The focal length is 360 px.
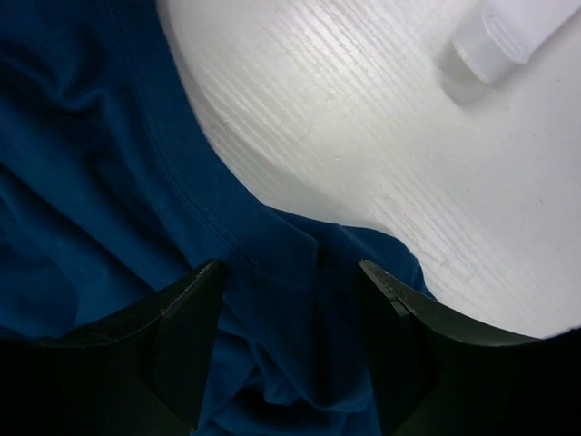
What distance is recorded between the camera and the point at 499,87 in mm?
168

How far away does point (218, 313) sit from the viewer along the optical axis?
14.1 centimetres

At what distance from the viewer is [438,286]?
188 millimetres

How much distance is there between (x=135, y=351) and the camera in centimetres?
6.9

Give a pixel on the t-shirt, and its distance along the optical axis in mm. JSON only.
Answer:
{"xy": [92, 182], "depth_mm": 167}

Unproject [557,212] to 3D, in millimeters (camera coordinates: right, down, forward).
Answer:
(135, -2, 176)

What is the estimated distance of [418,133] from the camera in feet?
0.57

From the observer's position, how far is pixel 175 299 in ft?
0.32

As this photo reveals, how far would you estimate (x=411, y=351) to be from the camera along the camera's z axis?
79 mm

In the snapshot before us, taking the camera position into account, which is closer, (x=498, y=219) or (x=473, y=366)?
(x=473, y=366)

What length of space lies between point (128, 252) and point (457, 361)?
5.89 inches

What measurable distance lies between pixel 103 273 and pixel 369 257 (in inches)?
5.02

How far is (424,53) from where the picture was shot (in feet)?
0.55

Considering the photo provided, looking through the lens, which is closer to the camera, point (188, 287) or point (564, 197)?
point (188, 287)

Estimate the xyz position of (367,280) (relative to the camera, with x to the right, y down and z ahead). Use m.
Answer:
(0.027, 0.022, 0.123)

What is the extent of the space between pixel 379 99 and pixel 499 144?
0.06m

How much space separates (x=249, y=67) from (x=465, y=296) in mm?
162
